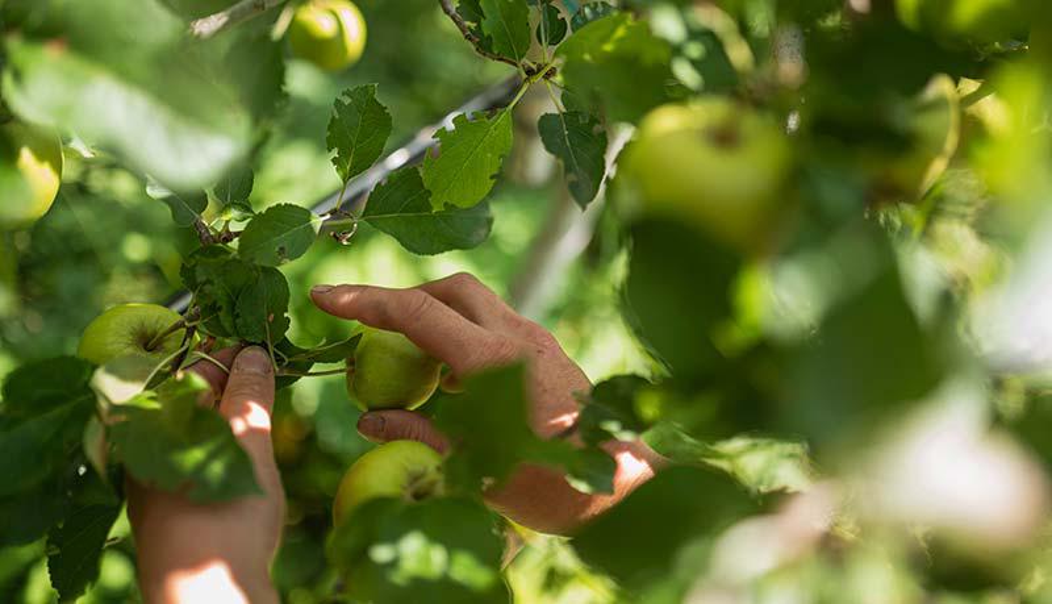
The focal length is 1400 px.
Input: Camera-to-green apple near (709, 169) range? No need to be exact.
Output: 604 mm
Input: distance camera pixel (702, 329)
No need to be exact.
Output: 575 mm
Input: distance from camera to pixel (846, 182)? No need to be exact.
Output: 569 mm
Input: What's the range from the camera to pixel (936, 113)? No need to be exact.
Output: 611 mm
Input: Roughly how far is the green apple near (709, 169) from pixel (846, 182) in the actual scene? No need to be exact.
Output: 62 mm
